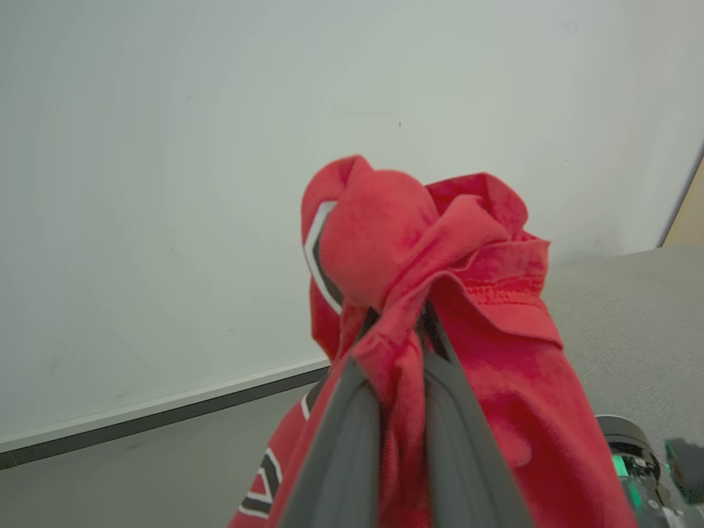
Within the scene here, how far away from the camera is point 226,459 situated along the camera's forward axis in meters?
0.705

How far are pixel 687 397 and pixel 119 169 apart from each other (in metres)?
0.843

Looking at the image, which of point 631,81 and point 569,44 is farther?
point 631,81

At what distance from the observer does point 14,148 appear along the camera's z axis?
49.5 cm

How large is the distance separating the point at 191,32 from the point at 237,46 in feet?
0.205

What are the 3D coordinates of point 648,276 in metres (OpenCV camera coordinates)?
(0.618, 0.024, 0.670)

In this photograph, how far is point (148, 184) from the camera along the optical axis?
577 millimetres

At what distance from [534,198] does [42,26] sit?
1.009 metres

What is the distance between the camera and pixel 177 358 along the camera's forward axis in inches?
27.97

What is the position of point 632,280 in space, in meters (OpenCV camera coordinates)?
(0.565, 0.032, 0.654)

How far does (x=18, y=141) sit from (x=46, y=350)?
32.5 cm

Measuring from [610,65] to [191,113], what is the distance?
3.265 ft

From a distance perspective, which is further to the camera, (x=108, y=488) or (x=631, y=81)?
(x=631, y=81)

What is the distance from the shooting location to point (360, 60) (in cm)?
62.9

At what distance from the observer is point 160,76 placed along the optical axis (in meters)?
0.530

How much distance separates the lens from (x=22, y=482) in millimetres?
636

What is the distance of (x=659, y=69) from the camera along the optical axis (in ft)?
3.060

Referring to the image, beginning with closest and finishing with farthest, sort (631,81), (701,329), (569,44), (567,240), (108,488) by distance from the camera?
(701,329) < (108,488) < (569,44) < (631,81) < (567,240)

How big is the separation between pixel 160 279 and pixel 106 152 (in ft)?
0.688

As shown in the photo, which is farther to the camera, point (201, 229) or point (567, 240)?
point (567, 240)

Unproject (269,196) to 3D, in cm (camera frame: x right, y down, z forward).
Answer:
(-14.5, -11.9, 66.1)

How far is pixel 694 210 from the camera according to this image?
1185 mm

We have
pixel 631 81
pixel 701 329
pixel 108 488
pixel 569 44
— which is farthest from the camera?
pixel 631 81
